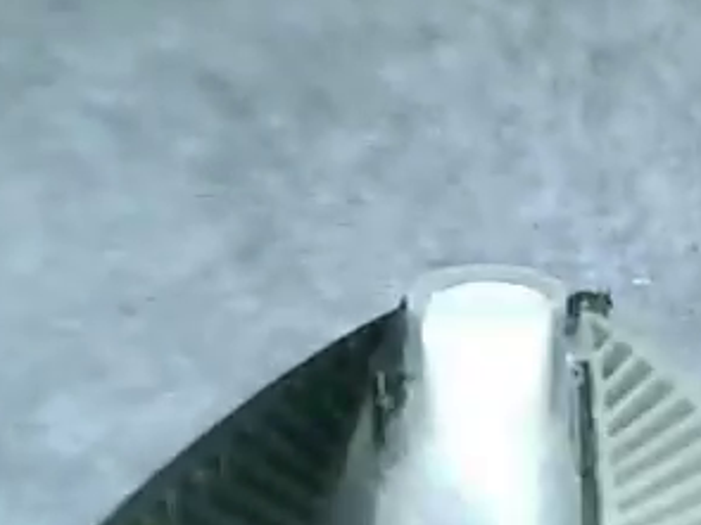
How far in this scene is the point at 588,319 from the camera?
13.1 cm

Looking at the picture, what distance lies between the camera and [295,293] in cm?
19.4

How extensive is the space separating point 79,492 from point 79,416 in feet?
0.052

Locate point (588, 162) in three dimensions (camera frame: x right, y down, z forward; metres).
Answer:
(0.039, -0.016, 0.172)

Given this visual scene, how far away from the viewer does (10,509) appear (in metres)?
0.223

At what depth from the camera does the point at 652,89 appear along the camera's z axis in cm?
16.6

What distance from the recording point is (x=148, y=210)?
196 millimetres

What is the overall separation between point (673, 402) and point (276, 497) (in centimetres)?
4.2

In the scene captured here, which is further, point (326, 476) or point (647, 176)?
point (647, 176)

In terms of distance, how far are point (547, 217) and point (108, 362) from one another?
0.088 meters

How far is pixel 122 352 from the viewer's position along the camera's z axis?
207mm

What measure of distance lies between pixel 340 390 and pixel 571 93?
0.075 m

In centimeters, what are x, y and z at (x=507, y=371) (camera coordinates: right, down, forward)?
(1.8, 1.3, 12.5)

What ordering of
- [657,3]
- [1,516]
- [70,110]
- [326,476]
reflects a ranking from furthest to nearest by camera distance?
1. [1,516]
2. [70,110]
3. [657,3]
4. [326,476]

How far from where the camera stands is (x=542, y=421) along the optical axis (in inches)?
4.94

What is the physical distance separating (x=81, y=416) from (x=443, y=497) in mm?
106

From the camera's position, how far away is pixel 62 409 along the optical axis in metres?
0.214

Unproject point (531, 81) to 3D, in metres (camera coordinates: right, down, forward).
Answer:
(0.029, -0.029, 0.171)

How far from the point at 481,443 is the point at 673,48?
75 millimetres

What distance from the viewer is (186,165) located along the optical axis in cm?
19.2

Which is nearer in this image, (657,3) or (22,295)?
(657,3)

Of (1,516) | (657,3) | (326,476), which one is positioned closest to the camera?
(326,476)

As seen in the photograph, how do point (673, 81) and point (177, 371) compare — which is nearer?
point (673, 81)
